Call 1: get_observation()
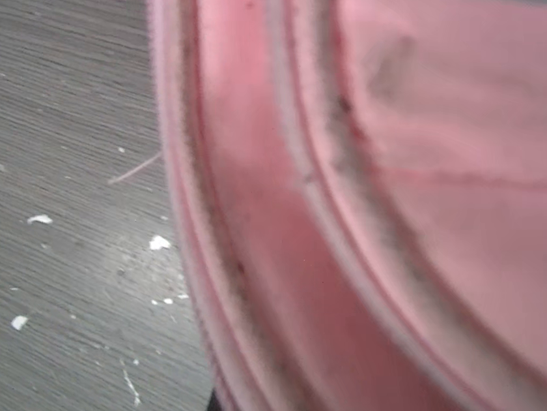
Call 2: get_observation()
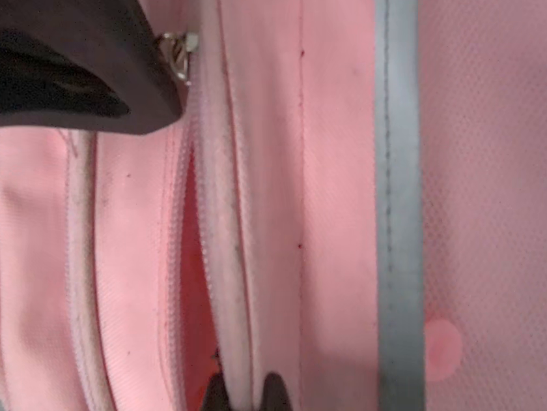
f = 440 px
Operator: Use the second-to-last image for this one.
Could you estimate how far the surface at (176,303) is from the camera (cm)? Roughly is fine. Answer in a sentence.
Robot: It's about 23 centimeters away.
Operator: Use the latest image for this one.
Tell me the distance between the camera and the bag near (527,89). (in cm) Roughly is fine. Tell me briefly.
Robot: About 10 centimeters from the camera.
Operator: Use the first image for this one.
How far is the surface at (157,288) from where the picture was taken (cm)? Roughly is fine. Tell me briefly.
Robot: Maybe 23 centimeters.
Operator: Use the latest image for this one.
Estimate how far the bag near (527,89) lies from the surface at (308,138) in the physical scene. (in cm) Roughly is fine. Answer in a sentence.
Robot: It comes to 5 centimeters.
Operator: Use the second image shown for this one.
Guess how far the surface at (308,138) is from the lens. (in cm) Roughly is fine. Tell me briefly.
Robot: About 9 centimeters.
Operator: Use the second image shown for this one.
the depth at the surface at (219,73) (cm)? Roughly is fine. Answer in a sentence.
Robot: It's about 8 centimeters away.
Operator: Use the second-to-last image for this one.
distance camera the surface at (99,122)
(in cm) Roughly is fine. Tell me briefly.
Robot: Somewhere near 22 centimeters.
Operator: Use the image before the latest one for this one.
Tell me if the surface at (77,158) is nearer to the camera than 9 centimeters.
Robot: no
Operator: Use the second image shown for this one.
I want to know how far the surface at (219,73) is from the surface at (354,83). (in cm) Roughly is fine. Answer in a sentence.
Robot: They're about 3 centimeters apart.
